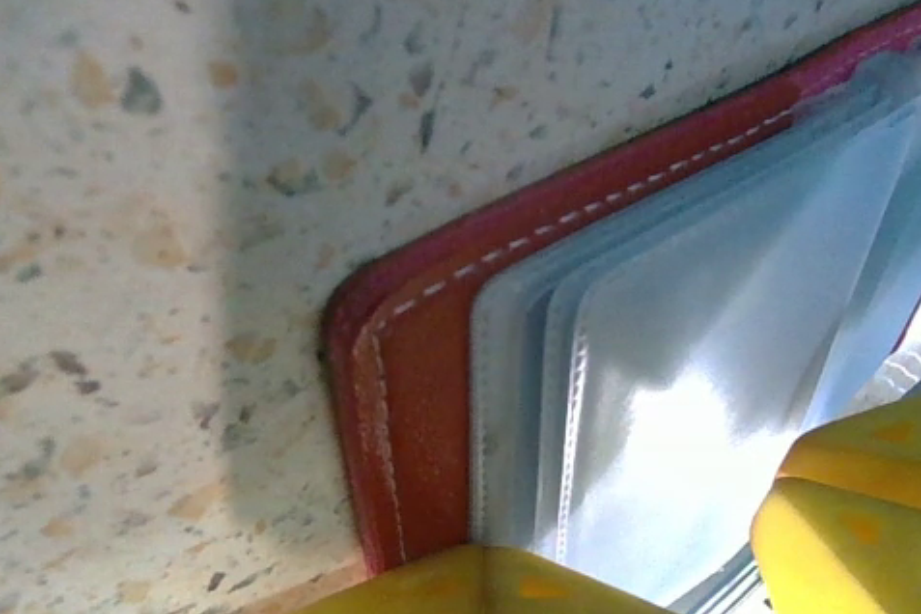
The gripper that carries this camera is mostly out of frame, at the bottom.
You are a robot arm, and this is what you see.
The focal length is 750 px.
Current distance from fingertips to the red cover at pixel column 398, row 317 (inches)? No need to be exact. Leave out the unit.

2

